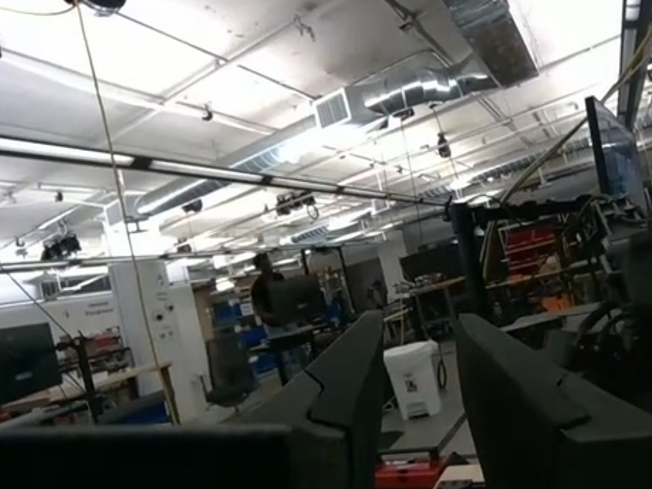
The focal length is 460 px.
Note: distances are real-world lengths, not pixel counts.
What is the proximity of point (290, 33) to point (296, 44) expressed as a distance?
0.464 ft

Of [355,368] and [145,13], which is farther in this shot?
[145,13]

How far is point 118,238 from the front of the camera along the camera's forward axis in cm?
550.1

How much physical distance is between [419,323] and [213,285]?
2.495m

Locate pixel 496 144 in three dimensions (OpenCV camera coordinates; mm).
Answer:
(2208, -1300, 5767)

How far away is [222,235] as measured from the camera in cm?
583.0

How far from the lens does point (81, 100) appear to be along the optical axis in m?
3.649

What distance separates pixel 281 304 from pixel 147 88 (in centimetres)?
224.5

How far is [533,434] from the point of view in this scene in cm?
6.3

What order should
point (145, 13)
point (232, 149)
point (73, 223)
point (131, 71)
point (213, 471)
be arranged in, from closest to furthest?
point (213, 471) < point (145, 13) < point (131, 71) < point (232, 149) < point (73, 223)

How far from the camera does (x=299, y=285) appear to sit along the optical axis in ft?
15.790

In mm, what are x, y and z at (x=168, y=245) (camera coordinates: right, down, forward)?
(-1861, 10, 5736)

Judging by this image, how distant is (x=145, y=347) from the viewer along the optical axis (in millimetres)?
5184

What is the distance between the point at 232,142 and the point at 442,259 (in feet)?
8.734

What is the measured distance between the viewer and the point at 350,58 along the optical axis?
152.72 inches

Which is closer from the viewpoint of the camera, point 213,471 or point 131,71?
point 213,471

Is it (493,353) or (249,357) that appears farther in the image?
(249,357)

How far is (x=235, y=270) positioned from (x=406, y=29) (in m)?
3.425

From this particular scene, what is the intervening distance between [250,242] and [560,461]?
5850 millimetres

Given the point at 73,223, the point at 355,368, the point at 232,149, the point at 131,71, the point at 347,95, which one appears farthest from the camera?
the point at 73,223

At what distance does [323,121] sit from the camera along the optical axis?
13.192 ft

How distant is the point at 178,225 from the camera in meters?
5.858

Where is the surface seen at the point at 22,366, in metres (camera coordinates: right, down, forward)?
(-1.759, 0.709, 2.868)
